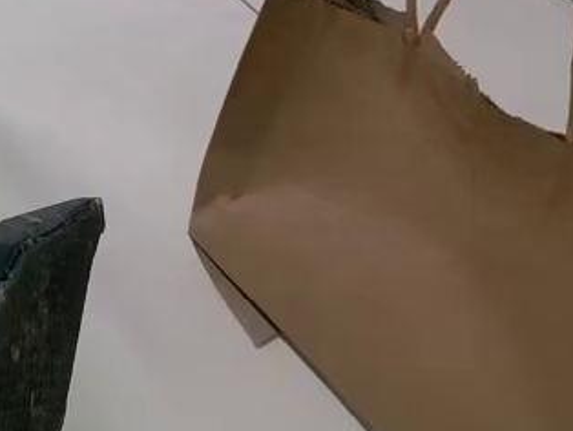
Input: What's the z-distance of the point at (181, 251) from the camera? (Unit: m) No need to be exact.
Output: It's about 0.34 m away.
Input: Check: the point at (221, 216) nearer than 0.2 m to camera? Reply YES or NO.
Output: NO
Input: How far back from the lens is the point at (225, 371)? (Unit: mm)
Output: Roughly 297 mm.
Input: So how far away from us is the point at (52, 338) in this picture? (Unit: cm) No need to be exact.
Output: Around 8 cm.
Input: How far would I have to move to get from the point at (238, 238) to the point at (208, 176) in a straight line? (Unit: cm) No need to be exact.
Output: Around 3 cm, point to point.
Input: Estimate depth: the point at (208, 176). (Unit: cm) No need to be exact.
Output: Close to 32 cm.
